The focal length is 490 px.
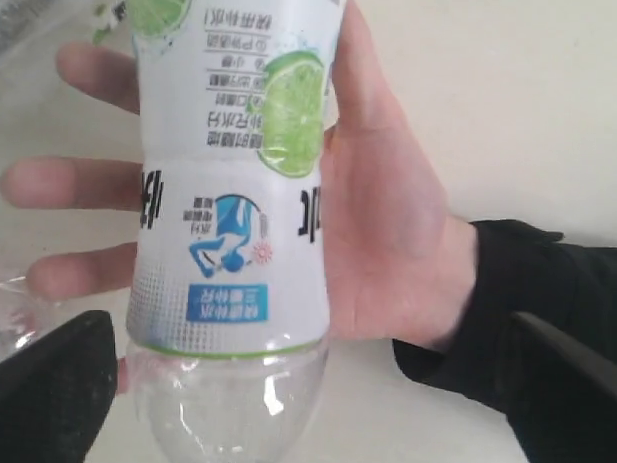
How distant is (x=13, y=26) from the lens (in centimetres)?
24.5

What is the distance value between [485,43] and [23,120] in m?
0.27

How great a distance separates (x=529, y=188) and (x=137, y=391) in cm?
27.7

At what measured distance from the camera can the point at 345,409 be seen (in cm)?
30.3

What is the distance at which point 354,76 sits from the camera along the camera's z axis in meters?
0.16

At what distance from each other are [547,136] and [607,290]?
0.426 feet

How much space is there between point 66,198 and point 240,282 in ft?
0.23

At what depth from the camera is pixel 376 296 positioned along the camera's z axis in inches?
7.46

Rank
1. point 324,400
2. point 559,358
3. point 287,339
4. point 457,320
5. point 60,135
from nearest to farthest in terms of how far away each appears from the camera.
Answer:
1. point 559,358
2. point 287,339
3. point 457,320
4. point 60,135
5. point 324,400

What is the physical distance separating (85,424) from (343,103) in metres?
0.12

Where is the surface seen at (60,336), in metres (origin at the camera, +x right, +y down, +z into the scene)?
(-0.049, 0.021, 0.098)

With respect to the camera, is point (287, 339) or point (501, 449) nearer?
point (287, 339)

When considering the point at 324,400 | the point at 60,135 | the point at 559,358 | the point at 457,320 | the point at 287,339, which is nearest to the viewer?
the point at 559,358

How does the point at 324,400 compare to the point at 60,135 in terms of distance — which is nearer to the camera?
the point at 60,135

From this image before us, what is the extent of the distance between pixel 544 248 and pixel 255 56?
170mm

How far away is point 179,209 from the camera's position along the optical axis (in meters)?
0.11

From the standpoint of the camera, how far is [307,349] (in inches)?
4.82

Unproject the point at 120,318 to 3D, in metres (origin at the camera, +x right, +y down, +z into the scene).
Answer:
(-0.042, 0.019, 0.110)

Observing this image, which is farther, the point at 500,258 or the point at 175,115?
the point at 500,258

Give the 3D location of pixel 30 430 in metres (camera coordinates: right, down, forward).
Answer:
(-0.044, 0.032, 0.080)

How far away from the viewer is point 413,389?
31.2cm

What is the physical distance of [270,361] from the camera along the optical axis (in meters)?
0.12

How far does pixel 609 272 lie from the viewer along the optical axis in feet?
0.75
